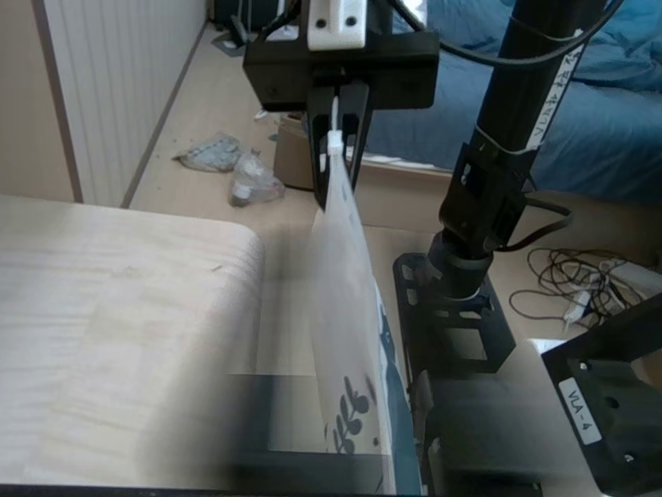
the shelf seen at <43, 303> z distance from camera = 13.3 inches
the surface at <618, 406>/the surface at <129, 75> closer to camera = the surface at <618, 406>
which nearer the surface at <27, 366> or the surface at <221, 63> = the surface at <27, 366>
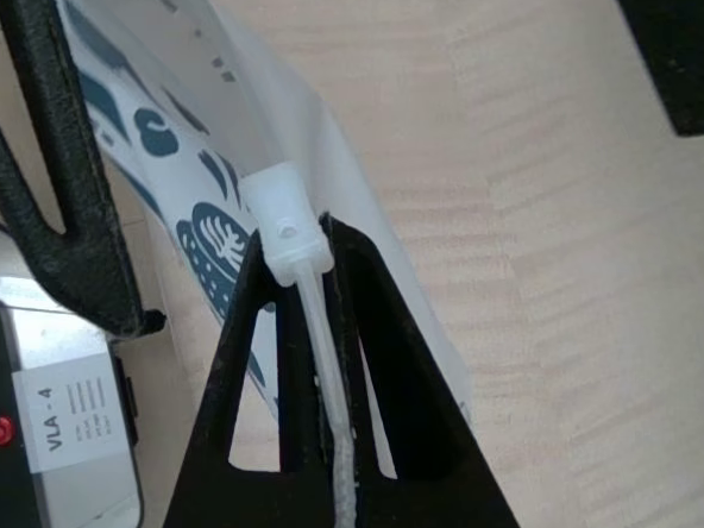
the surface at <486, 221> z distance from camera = 12.4 inches
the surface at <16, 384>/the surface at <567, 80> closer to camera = the surface at <567, 80>
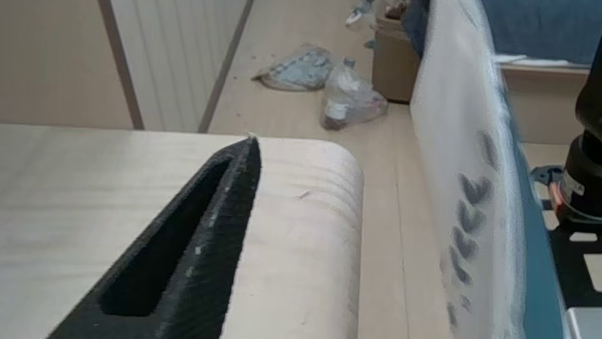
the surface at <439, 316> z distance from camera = 45.7 inches
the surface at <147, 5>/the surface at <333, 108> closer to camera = the surface at <147, 5>
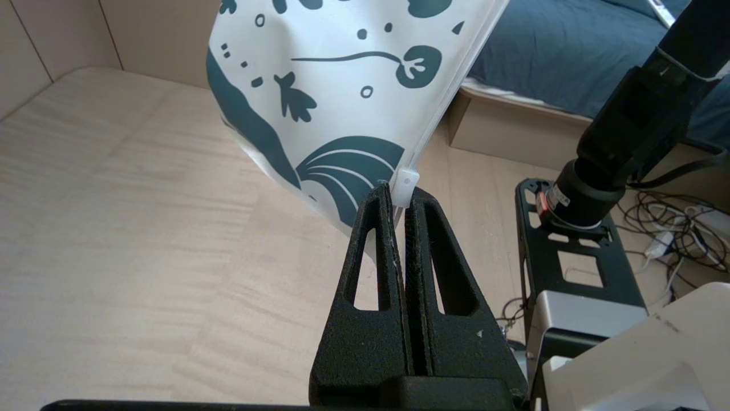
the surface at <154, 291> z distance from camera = 9.4 inches
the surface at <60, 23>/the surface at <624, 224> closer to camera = the surface at <60, 23>
